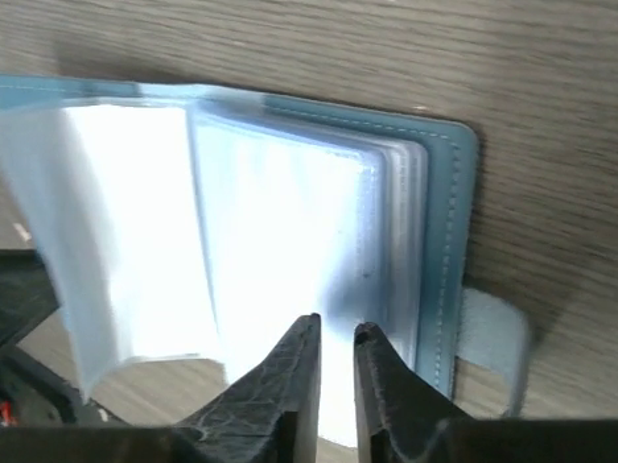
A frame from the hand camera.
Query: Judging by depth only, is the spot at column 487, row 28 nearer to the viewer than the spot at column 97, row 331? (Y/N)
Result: Y
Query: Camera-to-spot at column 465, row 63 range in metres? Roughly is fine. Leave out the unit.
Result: 0.12
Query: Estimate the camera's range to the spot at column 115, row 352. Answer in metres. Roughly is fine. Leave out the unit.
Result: 0.20
